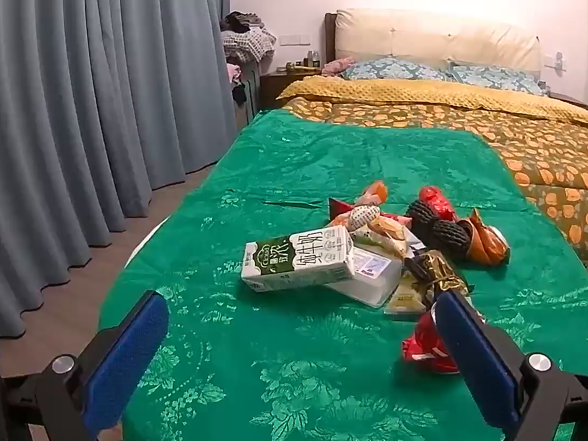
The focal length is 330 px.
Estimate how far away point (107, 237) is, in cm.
127.5
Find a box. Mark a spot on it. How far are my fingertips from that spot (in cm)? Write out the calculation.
Where the fingertips would meet: pixel (301, 290), depth ≈ 13.1 cm
Box: pixel (309, 258), depth ≈ 33.4 cm
Ahead = object depth − fingertip depth = 33.4 − 13.1 = 20.3 cm
Right of the fingertips ≈ 0.8 cm
Down from the fingertips ≈ 2.0 cm
Total distance = √(ahead² + right² + down²) = √(20.3² + 0.8² + 2.0²) = 20.4 cm
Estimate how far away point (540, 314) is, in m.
0.294
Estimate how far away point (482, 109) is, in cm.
121.9
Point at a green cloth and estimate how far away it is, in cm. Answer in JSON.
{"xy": [286, 401], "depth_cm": 24.5}
